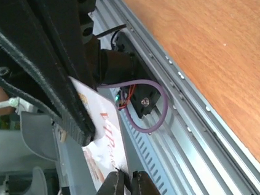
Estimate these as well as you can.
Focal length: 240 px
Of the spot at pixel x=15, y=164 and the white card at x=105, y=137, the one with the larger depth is the spot at pixel x=15, y=164.
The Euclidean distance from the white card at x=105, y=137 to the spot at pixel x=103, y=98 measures 0.8 inches.
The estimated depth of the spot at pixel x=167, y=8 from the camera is 15.4 inches.
